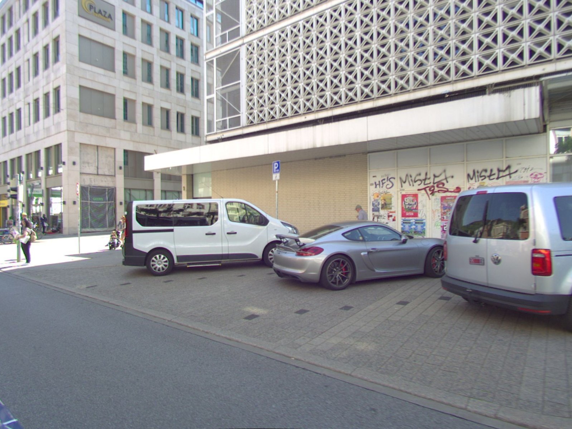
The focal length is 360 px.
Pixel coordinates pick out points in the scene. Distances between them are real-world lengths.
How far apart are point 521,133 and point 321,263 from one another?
28.3 ft

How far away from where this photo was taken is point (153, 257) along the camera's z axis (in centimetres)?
887

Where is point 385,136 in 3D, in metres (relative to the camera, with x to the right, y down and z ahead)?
(3.03, -2.31, 11.09)

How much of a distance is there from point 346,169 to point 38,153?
109 feet

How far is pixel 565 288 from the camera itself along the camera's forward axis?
4.18 metres

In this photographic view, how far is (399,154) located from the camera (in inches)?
533

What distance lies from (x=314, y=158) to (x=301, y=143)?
2751mm

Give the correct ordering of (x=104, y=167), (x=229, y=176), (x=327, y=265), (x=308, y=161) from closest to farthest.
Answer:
(x=327, y=265) → (x=308, y=161) → (x=229, y=176) → (x=104, y=167)

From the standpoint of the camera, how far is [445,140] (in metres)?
12.5

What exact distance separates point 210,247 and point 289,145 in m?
5.55

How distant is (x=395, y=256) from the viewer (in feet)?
24.1

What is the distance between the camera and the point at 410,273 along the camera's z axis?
7.53 meters

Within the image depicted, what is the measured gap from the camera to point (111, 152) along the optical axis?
107 ft

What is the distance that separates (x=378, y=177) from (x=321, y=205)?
2.71 metres

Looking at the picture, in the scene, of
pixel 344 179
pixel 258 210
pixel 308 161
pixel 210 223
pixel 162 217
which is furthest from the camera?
pixel 308 161

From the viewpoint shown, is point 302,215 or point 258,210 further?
point 302,215

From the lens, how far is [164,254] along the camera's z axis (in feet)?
29.3

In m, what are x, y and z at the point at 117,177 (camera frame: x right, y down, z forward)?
(-15.91, -3.40, 32.83)

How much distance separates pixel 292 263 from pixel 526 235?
12.3 ft

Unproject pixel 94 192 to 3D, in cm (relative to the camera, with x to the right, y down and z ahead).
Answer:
(-1725, -195, 3122)

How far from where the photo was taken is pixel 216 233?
9.23m

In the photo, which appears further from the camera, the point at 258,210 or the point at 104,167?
the point at 104,167

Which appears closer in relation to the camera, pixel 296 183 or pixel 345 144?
pixel 345 144
